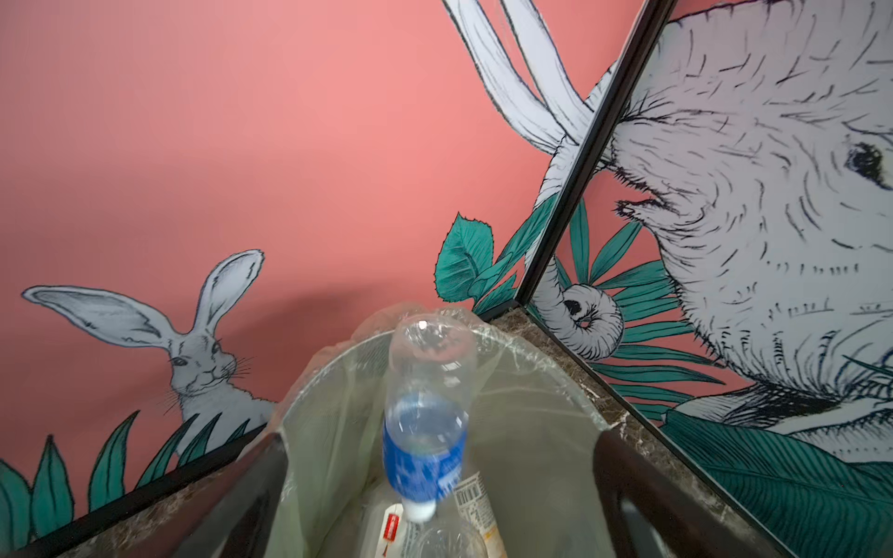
Input: Determine the vertical component, in the gripper camera image, of the white cap's offset from the gripper's pointing line.
A. 23.3 cm up
B. 23.3 cm down
Output: B. 23.3 cm down
Input: The white cap on the left side of the tool?
A. No
B. Yes
Output: B. Yes
Input: How far in front of the tool tip does the blue-labelled bottle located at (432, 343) sit along the approach axis, ignoring sideways offset?
A. 5.8 cm
B. 3.4 cm
C. 10.1 cm
D. 17.6 cm
Output: D. 17.6 cm
Input: How far ahead of the fingertips is the white cap, measured along the gripper's pointing direction?
A. 6.8 cm
B. 10.7 cm
Output: B. 10.7 cm
